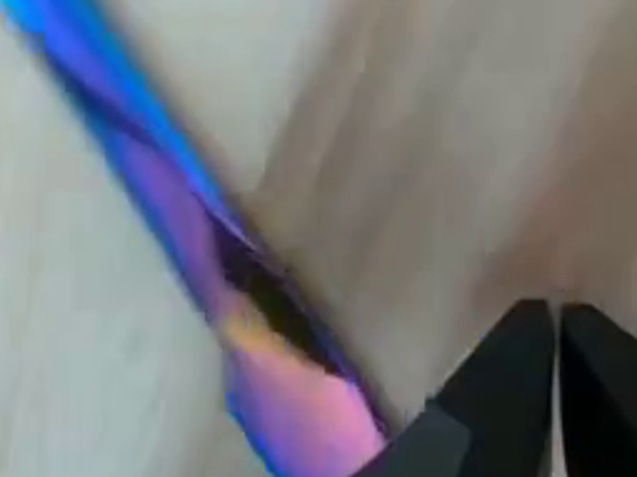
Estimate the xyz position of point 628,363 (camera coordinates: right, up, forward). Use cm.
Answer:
(3.2, -1.3, 8.1)

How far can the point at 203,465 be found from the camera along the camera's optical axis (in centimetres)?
13.3

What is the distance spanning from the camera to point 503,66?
0.104m

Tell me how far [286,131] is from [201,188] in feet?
0.049

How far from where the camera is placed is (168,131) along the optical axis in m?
0.120

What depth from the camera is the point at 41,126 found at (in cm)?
12.8

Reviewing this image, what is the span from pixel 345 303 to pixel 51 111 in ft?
0.168

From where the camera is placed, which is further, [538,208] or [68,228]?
[68,228]

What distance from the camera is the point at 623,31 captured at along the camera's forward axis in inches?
3.85

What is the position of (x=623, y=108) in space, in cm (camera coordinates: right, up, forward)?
(3.9, 1.7, 10.0)

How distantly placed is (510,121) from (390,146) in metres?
0.017

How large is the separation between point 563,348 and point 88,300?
74 mm

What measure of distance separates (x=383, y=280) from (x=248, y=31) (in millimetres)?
39

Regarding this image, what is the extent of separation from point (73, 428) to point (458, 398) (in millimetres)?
82

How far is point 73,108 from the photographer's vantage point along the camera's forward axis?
12.5 centimetres

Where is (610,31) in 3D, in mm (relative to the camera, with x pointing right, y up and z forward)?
(37, 27, 98)

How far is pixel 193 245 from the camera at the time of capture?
0.123m

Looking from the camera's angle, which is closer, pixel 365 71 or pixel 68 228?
pixel 365 71

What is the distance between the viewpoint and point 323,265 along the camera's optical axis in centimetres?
11.9

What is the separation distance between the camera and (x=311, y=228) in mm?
118
